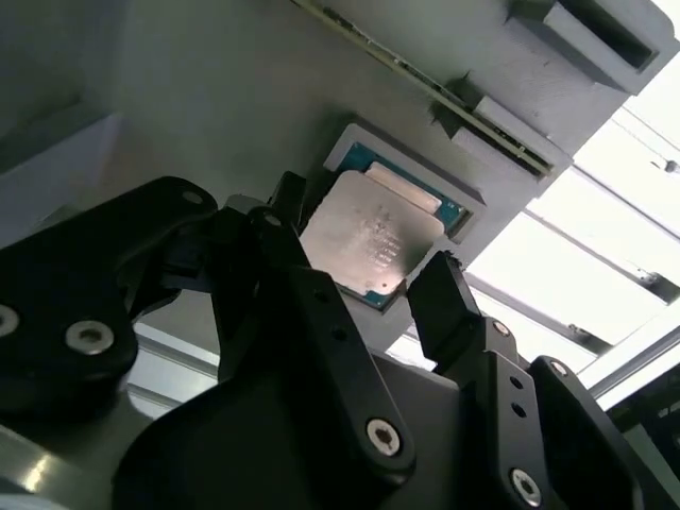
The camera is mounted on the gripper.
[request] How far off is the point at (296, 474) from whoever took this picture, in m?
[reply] 0.060
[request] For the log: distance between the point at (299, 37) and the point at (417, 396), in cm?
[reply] 11.0
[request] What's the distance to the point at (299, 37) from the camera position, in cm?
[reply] 13.0
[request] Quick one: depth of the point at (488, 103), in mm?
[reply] 116
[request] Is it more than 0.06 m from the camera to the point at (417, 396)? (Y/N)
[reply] Y
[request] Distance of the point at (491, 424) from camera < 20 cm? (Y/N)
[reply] Y
